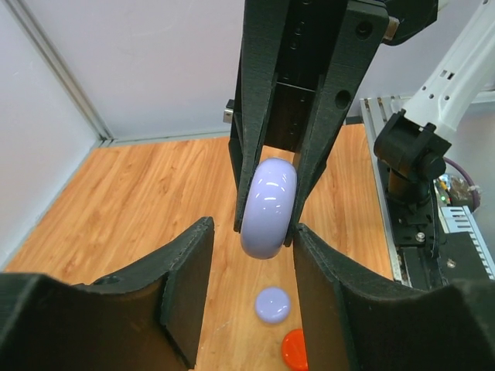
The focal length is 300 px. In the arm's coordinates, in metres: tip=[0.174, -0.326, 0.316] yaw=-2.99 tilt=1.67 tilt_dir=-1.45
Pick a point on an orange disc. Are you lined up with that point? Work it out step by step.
Orange disc: pixel (292, 343)
Going straight down, the gripper lands at: (250, 225)
Error right in the image ≈ -0.016 m (as if seen from straight overhead; perspective puts the point's pixel right of the landing spot)
Error up in the image ≈ 0.038 m (as if seen from straight overhead; perspective puts the point's pixel below the landing spot)
Image right, in the arm's axes = (cos(yaw), sin(yaw)) = (cos(-2.99), sin(-2.99)) = (-0.989, -0.151)
Image up, in the arm's axes = (-sin(yaw), cos(yaw)) = (0.151, -0.989)
Move = error right × image right + error up × image up = -0.016 × (-0.989, -0.151) + 0.038 × (0.151, -0.989) = (0.022, -0.035) m
New position = tip + move = (0.174, -0.326) + (0.022, -0.035) = (0.196, -0.361) m
Distance to move = √(0.022² + (-0.035)²) = 0.041 m
Lined up (within 0.02 m)? 0.041 ≥ 0.02, so no
